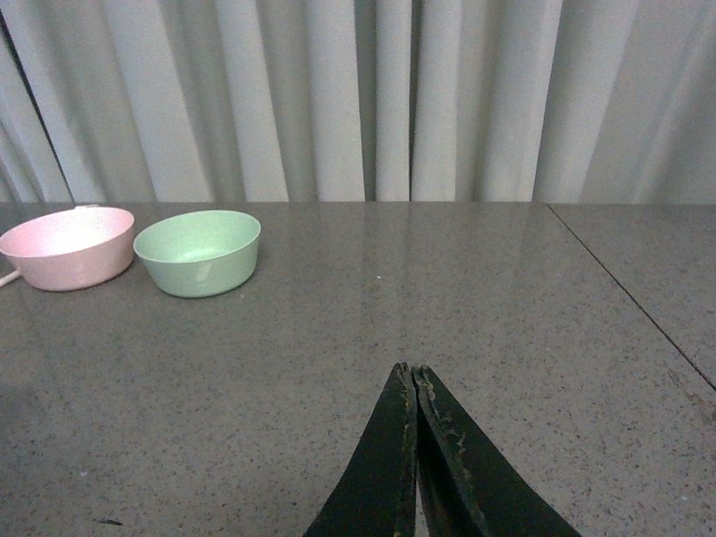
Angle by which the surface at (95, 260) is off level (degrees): 78
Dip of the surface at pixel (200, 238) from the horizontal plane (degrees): 69
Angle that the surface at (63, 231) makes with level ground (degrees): 60
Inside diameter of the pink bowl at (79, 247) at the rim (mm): 112
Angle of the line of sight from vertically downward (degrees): 61
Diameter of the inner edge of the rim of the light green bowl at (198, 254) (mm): 117
